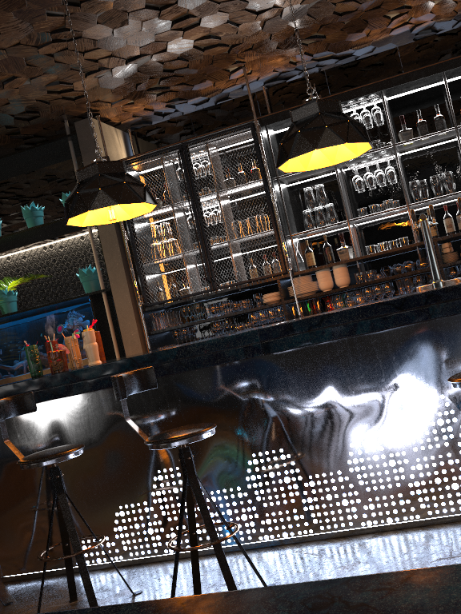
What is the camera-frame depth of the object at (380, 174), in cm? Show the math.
Edge pixels: (377, 163), (382, 188)
True span across the line of sight ~ 23.6 cm
Span in the image = sqrt((382 - 377)**2 + (188 - 163)**2) = 25 px
Focal length ~ 710 px
Depth = focal length * true span / span in the image = 710 * 23.6 / 25 = 670.2 cm
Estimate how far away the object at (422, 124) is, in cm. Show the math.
Edge pixels: (418, 109), (424, 136)
True span across the line of sight ~ 25.1 cm
Span in the image = sqrt((424 - 418)**2 + (136 - 109)**2) = 28 px
Depth = focal length * true span / span in the image = 710 * 25.1 / 28 = 636.5 cm
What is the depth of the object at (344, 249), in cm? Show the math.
Edge pixels: (339, 233), (348, 259)
True span across the line of sight ~ 26.9 cm
Span in the image = sqrt((348 - 339)**2 + (259 - 233)**2) = 28 px
Depth = focal length * true span / span in the image = 710 * 26.9 / 28 = 682.1 cm
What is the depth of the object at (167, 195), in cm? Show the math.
Edge pixels: (164, 181), (164, 206)
True span across the line of sight ~ 25.3 cm
Span in the image = 206 - 181 = 25 px
Depth = focal length * true span / span in the image = 710 * 25.3 / 25 = 718.5 cm
